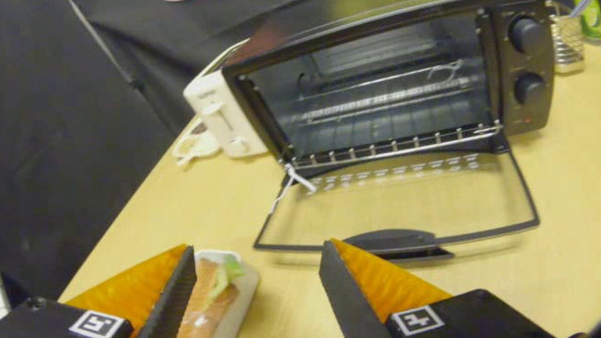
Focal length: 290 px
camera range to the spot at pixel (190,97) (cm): 39.4
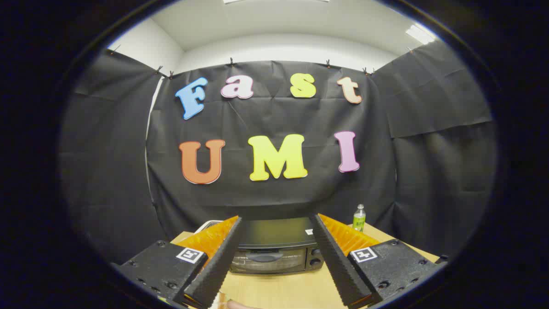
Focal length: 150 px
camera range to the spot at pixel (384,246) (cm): 5.5
